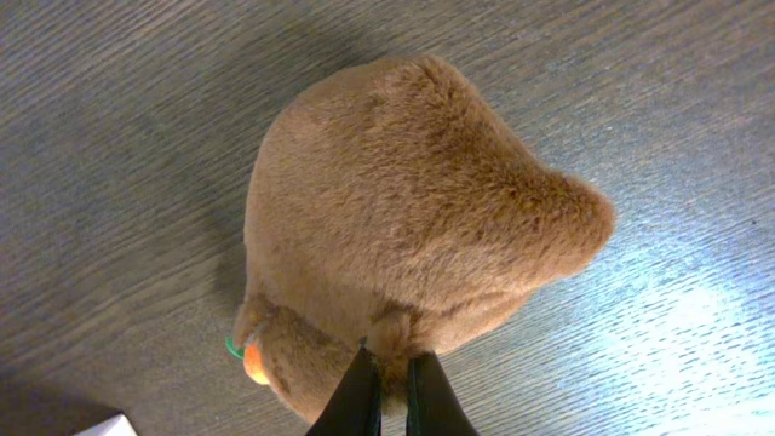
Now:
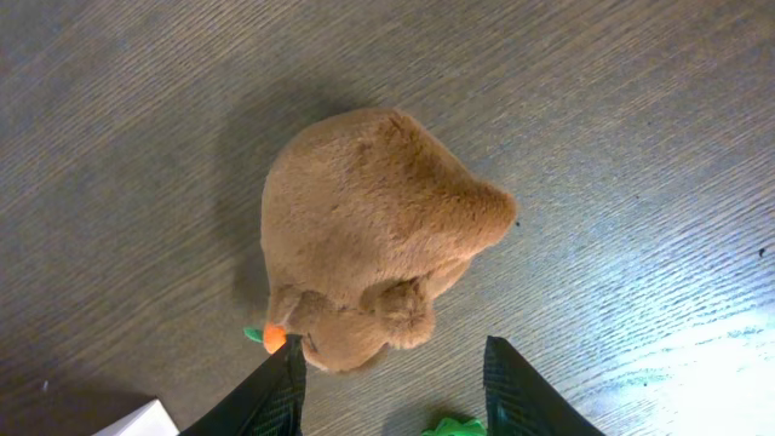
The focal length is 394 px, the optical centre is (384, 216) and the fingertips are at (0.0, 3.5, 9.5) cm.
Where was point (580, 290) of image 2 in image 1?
[658, 332]
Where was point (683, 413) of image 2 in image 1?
out of view
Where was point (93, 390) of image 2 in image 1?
[46, 397]
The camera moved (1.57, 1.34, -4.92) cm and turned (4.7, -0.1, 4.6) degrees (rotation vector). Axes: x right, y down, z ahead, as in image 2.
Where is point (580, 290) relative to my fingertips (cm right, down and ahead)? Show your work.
Match in image 1: (658, 332)
Lens distortion: small
Without the rotation = (658, 332) rotated by (-4.7, 0.1, -4.6) degrees = (676, 345)
Disparity in x = 676 - 580 = 96 px
Pixels from centre = 676 - 384 = 292 px
Depth = (focal length * move right - pixels from centre * move ahead) / disparity = (394 * 1.57 - 292 * (-4.92)) / 96 = (618.58 - (-1436.64)) / 96 = 2055.22 / 96 = 21.4 cm
Right of the camera = (x - centre x) * depth / focal length = (580 - 384) * 21.4 / 394 = 10.6 cm
Down from the camera = (y - centre y) * depth / focal length = (290 - 216) * 21.4 / 394 = 4.0 cm
Offset = (right, down, depth) - fingertips = (10.6, 4.0, 21.4) - (0.0, 3.5, 9.5) = (10.6, 0.5, 11.9) cm
Between the fingers? no
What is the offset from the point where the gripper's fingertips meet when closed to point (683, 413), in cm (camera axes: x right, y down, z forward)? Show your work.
Match in image 1: out of view, so can't triangulate
Estimated depth: about 21.3 cm
Right of the camera: about 16.4 cm
Down from the camera: about 10.8 cm
Offset = (right, down, depth) - fingertips = (16.4, 10.8, 21.3) - (0.0, 3.5, 9.5) = (16.4, 7.3, 11.8) cm
Between the fingers? no
